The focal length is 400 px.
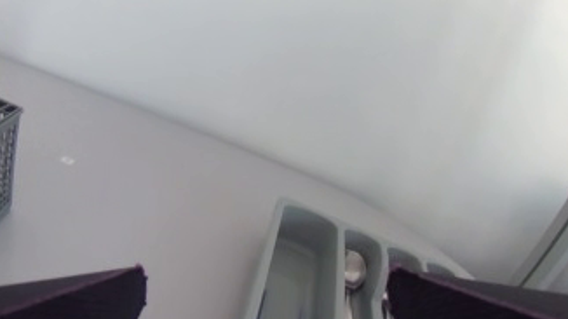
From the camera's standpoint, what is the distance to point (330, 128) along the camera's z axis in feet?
2.48

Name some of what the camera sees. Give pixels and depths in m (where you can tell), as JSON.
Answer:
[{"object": "spoon", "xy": [359, 274], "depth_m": 0.487}, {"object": "tray", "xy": [286, 230]}]

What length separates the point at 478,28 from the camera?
668 mm

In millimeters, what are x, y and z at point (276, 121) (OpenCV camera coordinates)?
(-15, -73, 753)

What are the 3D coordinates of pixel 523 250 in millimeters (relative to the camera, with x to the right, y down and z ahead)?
(607, 222, 851)

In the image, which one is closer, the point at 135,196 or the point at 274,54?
the point at 135,196

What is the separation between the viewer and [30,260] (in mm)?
311

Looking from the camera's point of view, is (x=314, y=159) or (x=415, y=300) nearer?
(x=415, y=300)

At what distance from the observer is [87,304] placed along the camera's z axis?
2.60 inches

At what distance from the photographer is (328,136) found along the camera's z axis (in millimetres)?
763

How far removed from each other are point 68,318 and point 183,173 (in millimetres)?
536

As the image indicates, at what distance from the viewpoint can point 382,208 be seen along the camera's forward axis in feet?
2.69

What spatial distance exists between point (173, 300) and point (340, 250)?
0.660ft

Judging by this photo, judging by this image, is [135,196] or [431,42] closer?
[135,196]

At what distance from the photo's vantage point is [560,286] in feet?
2.94

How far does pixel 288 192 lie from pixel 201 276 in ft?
0.94

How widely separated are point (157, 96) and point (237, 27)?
20.7cm

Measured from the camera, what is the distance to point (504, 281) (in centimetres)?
89.0
